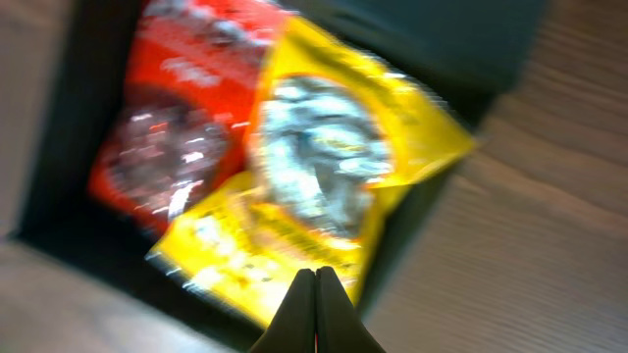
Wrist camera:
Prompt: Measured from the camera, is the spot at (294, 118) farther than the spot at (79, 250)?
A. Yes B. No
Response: B

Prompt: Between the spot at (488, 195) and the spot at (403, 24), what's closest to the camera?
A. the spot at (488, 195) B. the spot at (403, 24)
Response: B

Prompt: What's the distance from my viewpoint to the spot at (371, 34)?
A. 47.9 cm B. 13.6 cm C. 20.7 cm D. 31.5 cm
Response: B

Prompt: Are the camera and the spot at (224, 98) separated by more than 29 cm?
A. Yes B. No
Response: B

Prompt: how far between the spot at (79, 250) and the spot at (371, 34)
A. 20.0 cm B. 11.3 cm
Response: A

